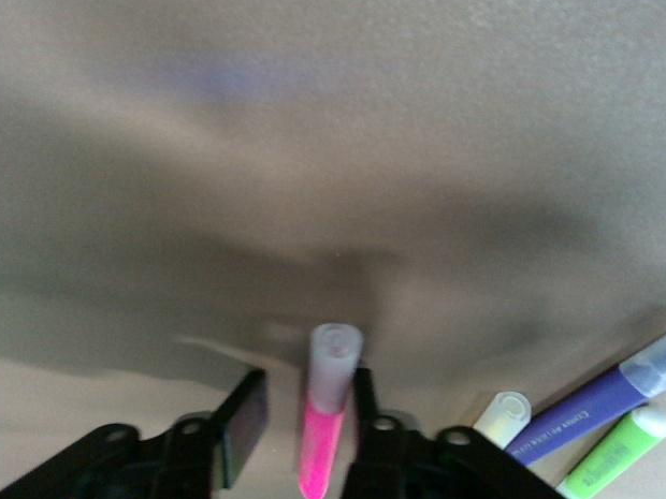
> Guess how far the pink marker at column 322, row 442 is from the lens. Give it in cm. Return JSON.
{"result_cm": 15.9}
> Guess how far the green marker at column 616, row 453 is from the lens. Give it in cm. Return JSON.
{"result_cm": 20.7}
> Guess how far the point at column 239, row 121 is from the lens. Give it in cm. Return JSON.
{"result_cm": 8.3}
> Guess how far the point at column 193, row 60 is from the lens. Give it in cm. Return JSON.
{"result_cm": 7.5}
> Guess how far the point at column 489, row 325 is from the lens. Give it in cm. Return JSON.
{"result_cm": 13.7}
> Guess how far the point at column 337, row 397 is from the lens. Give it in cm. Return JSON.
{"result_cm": 13.7}
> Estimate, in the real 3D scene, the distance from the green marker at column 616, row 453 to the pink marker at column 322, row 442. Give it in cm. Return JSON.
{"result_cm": 15.7}
